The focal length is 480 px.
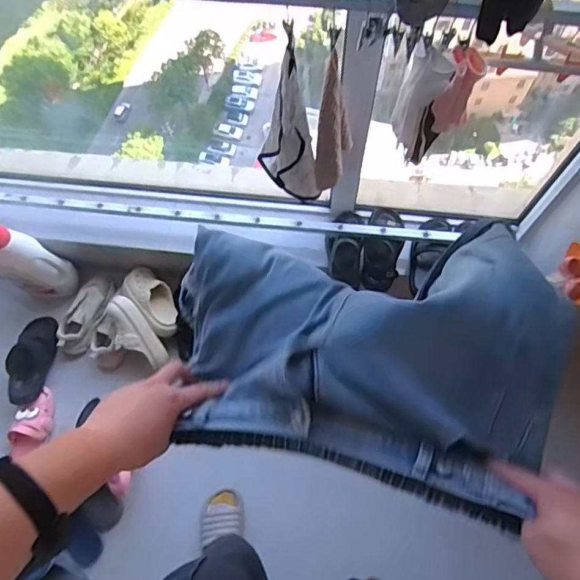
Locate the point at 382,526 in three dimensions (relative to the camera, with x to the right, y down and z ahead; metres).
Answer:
(0.289, 0.743, 1.522)

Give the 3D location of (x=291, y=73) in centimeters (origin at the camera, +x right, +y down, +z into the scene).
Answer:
(0.3, -39.2, 87.8)

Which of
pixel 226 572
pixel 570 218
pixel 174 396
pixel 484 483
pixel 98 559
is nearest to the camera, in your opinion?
pixel 484 483

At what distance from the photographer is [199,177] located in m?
1.761

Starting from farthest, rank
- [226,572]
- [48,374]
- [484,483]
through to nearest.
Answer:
[48,374], [226,572], [484,483]

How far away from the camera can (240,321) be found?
62.4 cm

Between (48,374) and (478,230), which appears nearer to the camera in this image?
(478,230)

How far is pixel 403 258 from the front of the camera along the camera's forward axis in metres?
1.500

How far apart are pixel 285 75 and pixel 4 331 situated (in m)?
1.482

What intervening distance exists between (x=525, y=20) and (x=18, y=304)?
184.2cm

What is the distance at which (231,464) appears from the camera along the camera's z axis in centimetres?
169.6

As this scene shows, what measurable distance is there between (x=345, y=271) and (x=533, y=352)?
0.909 metres

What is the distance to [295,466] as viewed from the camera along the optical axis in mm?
1681

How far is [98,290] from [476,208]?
4.409 feet

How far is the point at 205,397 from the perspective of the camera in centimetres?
58.6

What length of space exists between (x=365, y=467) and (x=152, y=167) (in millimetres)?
1500

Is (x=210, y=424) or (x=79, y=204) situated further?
(x=79, y=204)

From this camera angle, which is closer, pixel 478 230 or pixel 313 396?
pixel 313 396

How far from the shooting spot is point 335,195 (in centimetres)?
150.1

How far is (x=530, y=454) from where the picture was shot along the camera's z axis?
1.753 feet

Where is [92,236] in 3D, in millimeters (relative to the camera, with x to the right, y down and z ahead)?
(-836, -227, 2051)

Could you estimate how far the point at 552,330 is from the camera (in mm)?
552

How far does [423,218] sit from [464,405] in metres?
1.070
